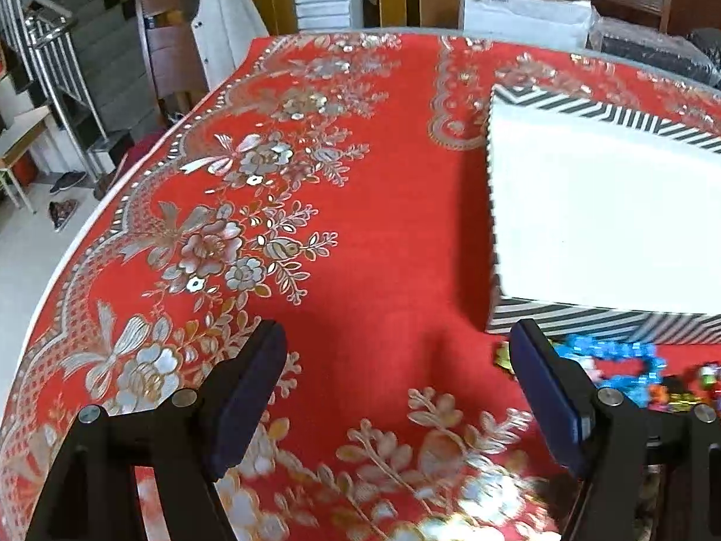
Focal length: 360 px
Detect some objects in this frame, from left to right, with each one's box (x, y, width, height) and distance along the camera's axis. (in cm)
blue beaded bracelet: [553, 335, 114, 73]; 15.5 cm
clear plastic package: [590, 17, 130, 69]; 51.5 cm

